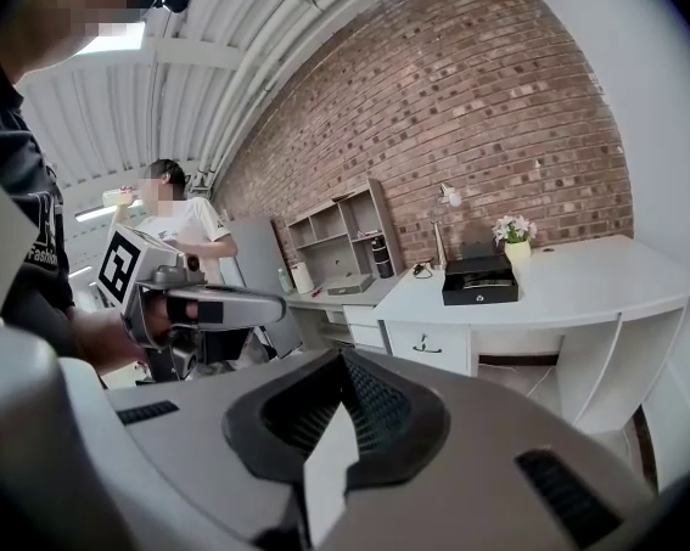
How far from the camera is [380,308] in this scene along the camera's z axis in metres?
0.730

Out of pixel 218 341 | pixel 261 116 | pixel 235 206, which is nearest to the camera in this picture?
pixel 218 341

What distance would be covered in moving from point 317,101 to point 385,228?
1.149m

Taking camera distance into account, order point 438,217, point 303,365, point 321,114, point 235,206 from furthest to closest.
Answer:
point 235,206 → point 321,114 → point 438,217 → point 303,365

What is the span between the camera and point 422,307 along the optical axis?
2.088ft

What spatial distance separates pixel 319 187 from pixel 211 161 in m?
1.981

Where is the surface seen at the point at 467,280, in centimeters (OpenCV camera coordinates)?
(47.5, 2.4, 64.1)

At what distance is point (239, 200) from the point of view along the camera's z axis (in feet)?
7.636

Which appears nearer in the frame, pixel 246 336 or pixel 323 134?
pixel 246 336

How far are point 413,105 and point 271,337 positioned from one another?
7.111 feet

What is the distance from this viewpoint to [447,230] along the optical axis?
0.945m

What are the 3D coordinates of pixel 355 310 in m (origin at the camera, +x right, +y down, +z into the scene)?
(0.060, 0.195, 1.005)

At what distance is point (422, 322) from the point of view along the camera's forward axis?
1.846 ft

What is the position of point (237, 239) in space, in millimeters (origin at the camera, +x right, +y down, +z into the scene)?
(-1024, -339, 1580)

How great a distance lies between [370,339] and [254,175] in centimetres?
215.0

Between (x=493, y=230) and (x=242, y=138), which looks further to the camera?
(x=242, y=138)

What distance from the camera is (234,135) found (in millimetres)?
1569

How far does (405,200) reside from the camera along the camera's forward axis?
1.021 meters

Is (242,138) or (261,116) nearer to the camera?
(261,116)

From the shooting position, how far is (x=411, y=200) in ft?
3.274

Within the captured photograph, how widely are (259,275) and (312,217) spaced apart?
0.838 m

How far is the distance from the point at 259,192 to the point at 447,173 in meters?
1.957

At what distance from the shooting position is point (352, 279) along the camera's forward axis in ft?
3.805
